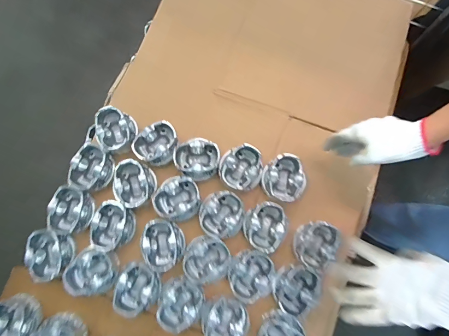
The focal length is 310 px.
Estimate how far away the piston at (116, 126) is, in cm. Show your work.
Edge pixels: (113, 106), (114, 154)
True span: about 9.0 cm
Span in pixels = sqrt((114 - 113)^2 + (154 - 106)^2) = 48 px
Distance from the camera = focal length * true span / span in pixels = 310 * 9.0 / 48 = 58.1 cm
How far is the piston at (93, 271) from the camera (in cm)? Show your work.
Edge pixels: (63, 272), (118, 272)
True span: about 9.8 cm
Span in pixels = 118 - 63 = 55 px
Distance from the camera = focal length * true span / span in pixels = 310 * 9.8 / 55 = 55.2 cm
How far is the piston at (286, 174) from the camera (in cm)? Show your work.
Edge pixels: (283, 153), (283, 202)
True span: about 9.2 cm
Span in pixels = 202 - 153 = 49 px
Distance from the camera = focal length * true span / span in pixels = 310 * 9.2 / 49 = 58.2 cm
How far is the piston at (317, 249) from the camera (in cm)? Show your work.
Edge pixels: (318, 221), (318, 272)
True span: about 9.3 cm
Span in pixels = 272 - 221 = 51 px
Distance from the camera = focal length * true span / span in pixels = 310 * 9.3 / 51 = 56.5 cm
